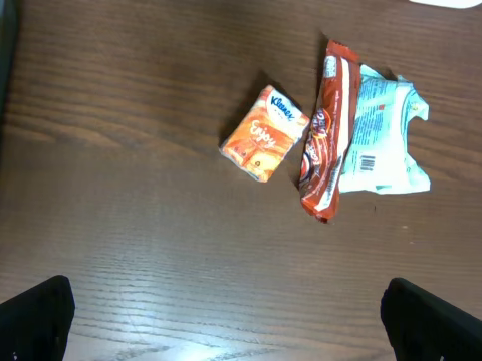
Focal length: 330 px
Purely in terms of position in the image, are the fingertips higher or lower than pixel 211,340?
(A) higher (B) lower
A

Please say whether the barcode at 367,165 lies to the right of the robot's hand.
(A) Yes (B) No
A

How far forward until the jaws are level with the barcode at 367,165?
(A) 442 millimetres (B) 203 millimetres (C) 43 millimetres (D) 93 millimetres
B

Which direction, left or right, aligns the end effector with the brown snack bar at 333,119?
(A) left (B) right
B

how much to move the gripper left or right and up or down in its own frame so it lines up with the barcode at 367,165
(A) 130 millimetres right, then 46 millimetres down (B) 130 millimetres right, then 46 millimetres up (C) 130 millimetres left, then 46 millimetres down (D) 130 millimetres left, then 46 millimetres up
A

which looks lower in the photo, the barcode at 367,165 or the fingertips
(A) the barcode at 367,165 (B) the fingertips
B

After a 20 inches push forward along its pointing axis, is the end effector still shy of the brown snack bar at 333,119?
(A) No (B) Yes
A

